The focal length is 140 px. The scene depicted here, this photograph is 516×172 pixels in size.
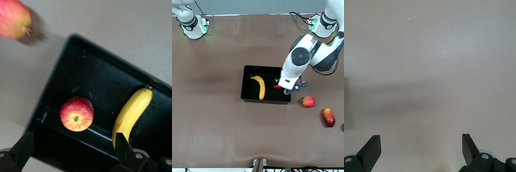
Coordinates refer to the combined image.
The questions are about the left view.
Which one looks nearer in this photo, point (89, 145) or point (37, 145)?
point (37, 145)

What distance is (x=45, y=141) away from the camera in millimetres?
317

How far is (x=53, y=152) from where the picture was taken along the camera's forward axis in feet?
1.005

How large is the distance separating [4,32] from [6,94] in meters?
0.162

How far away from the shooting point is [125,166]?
3.41 inches

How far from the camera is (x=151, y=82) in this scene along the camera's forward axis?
1.001 ft

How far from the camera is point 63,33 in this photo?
0.298 meters

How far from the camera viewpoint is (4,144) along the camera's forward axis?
1.248 ft

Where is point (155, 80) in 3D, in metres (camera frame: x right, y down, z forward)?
(0.116, -0.009, 0.235)

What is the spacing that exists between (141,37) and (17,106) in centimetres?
33.3

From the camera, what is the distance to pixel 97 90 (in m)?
0.329

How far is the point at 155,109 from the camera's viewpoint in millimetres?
336

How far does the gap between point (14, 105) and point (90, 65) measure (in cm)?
21.8

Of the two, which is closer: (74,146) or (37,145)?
(37,145)

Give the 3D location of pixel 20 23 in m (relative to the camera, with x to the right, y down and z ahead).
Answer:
(-0.117, -0.111, 0.244)

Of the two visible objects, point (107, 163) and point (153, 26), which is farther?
point (107, 163)

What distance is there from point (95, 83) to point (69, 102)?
84mm
